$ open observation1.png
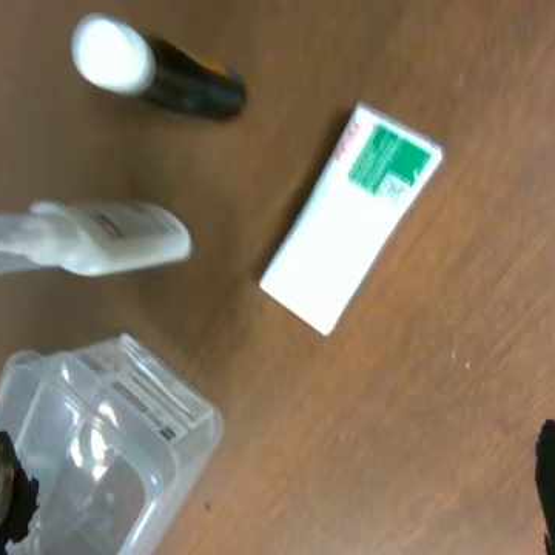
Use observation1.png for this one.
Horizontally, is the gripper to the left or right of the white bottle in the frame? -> Right
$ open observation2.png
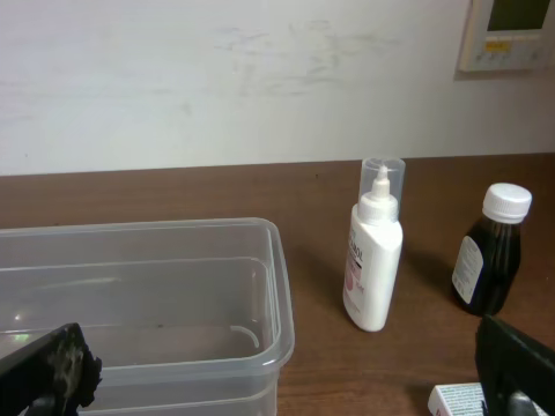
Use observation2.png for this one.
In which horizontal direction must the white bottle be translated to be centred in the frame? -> Left
